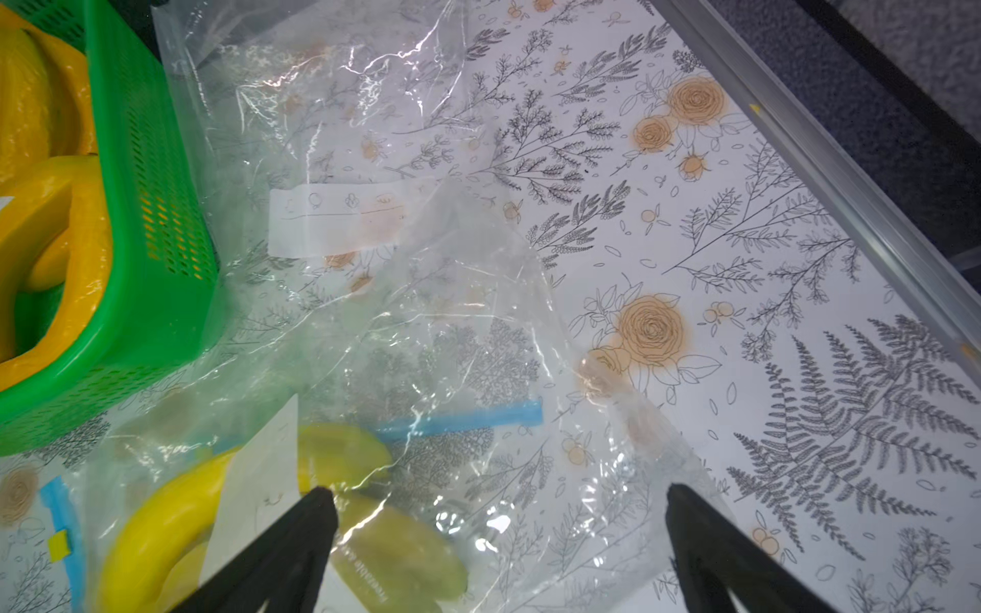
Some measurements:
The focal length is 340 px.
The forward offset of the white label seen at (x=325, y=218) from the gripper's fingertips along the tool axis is 229 millimetres.
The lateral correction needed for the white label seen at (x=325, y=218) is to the left.
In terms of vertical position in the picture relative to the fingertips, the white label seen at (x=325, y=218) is further up.
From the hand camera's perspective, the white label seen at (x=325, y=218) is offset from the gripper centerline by 22 millimetres up.
